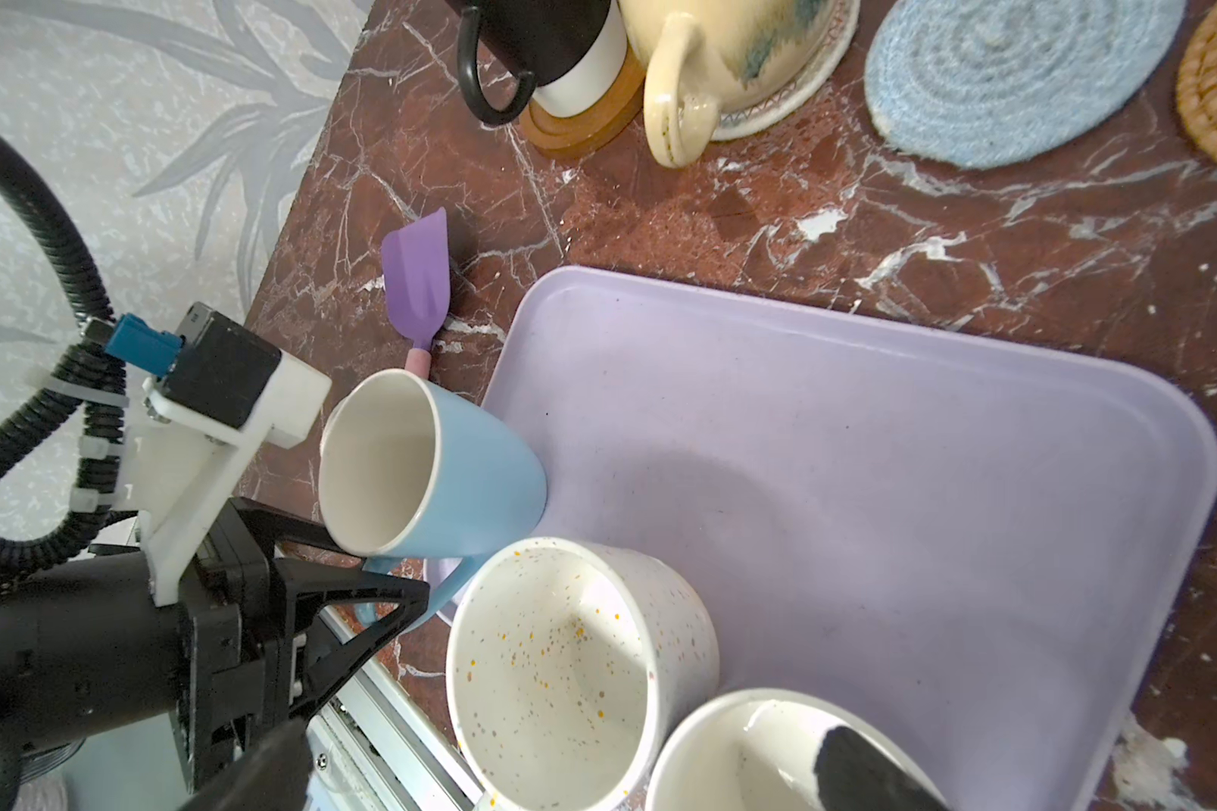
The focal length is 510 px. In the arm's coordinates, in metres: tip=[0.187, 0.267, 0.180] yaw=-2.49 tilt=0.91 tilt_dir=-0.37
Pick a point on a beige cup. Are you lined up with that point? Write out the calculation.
Beige cup: at (719, 49)
Spot straight below the gripper: (757, 662)
Offset right in the image ≈ 0.025 m (measured in the arm's xy plane; from this camera angle, the point appears left of the landing spot)
Offset up in the image ≈ 0.247 m
Image right, in the arm's axes = (cos(yaw), sin(yaw)) = (cos(-2.49), sin(-2.49)) = (-0.795, -0.606)
Image up, in the arm's axes = (-sin(yaw), cos(yaw)) = (0.606, -0.795)
Move = offset right × image right + offset up × image up = 0.025 × (-0.795, -0.606) + 0.247 × (0.606, -0.795) = (0.130, -0.212) m
Goal = tip + move = (0.187, 0.267) + (0.130, -0.212) = (0.317, 0.055) m
Length of the move = √(0.130² + (-0.212)²) = 0.249 m
Lined up (within 0.02 m)? 0.249 ≥ 0.02, so no
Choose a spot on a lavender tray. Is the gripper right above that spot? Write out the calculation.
Lavender tray: at (925, 506)
Spot straight below the gripper: (757, 662)
Offset right in the image ≈ 0.072 m
Offset up in the image ≈ 0.060 m
Image right, in the arm's axes = (cos(yaw), sin(yaw)) = (cos(-2.49), sin(-2.49)) = (-0.795, -0.606)
Image up, in the arm's axes = (-sin(yaw), cos(yaw)) = (0.606, -0.795)
Move = offset right × image right + offset up × image up = 0.072 × (-0.795, -0.606) + 0.060 × (0.606, -0.795) = (-0.021, -0.091) m
Goal = tip + move = (0.187, 0.267) + (-0.021, -0.091) = (0.166, 0.176) m
Length of the move = √((-0.021)² + (-0.091)²) = 0.093 m
Lined up (within 0.02 m)? 0.093 ≥ 0.02, so no
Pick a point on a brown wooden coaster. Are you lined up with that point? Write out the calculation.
Brown wooden coaster: at (567, 138)
Spot straight below the gripper: (757, 662)
Offset right in the image ≈ -0.086 m
Offset up in the image ≈ 0.310 m
Image right, in the arm's axes = (cos(yaw), sin(yaw)) = (cos(-2.49), sin(-2.49)) = (-0.795, -0.606)
Image up, in the arm's axes = (-sin(yaw), cos(yaw)) = (0.606, -0.795)
Move = offset right × image right + offset up × image up = -0.086 × (-0.795, -0.606) + 0.310 × (0.606, -0.795) = (0.256, -0.194) m
Goal = tip + move = (0.187, 0.267) + (0.256, -0.194) = (0.443, 0.073) m
Length of the move = √(0.256² + (-0.194)²) = 0.321 m
Lined up (within 0.02 m)? 0.321 ≥ 0.02, so no
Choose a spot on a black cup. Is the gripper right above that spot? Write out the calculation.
Black cup: at (537, 33)
Spot straight below the gripper: (757, 662)
Offset right in the image ≈ -0.069 m
Offset up in the image ≈ 0.319 m
Image right, in the arm's axes = (cos(yaw), sin(yaw)) = (cos(-2.49), sin(-2.49)) = (-0.795, -0.606)
Image up, in the arm's axes = (-sin(yaw), cos(yaw)) = (0.606, -0.795)
Move = offset right × image right + offset up × image up = -0.069 × (-0.795, -0.606) + 0.319 × (0.606, -0.795) = (0.248, -0.212) m
Goal = tip + move = (0.187, 0.267) + (0.248, -0.212) = (0.435, 0.055) m
Length of the move = √(0.248² + (-0.212)²) = 0.326 m
Lined up (within 0.02 m)? 0.326 ≥ 0.02, so no
